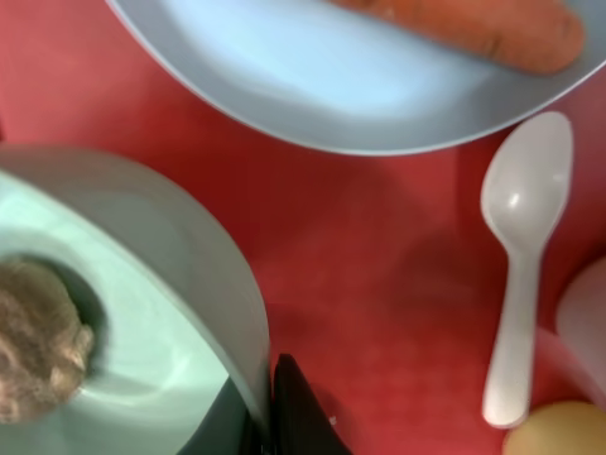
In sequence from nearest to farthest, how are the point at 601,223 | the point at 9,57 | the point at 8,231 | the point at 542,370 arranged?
the point at 8,231 < the point at 9,57 < the point at 601,223 < the point at 542,370

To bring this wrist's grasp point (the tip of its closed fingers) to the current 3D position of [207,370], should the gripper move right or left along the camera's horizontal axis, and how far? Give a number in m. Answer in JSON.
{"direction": "left", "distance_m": 0.020}

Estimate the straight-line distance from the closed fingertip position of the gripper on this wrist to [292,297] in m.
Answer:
0.078

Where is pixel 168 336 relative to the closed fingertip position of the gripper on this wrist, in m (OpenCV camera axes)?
(-0.031, -0.002, 0.023)

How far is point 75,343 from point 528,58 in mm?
157

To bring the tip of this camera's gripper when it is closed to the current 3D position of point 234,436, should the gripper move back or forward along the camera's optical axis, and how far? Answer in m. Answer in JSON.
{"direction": "back", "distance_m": 0.036}

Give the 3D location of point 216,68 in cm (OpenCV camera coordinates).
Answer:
(-2.7, -5.0, 12.6)

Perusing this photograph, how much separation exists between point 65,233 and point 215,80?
0.205 ft

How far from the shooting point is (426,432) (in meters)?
0.215

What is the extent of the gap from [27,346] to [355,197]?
0.378 feet

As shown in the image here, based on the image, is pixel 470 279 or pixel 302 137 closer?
pixel 302 137

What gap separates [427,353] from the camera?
19.3cm

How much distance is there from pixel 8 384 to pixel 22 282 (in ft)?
0.087

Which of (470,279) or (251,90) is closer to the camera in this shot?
(251,90)

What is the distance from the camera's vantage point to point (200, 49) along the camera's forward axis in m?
0.125

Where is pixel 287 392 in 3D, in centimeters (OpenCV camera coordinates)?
(-0.3, 2.9, 7.2)

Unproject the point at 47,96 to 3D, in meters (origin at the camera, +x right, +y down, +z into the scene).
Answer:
(-0.085, -0.044, 0.130)

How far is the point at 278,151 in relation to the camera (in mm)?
147

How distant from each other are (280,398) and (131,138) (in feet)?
0.352

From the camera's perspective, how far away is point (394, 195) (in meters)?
0.158

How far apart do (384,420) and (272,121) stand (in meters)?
0.161

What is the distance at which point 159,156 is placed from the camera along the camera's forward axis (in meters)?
0.143

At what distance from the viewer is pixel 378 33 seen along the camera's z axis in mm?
131

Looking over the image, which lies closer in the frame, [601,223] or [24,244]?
[24,244]

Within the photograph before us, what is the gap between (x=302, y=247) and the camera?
0.537ft

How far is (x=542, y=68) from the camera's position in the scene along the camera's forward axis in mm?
130

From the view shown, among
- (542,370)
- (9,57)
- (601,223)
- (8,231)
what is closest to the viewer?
(8,231)
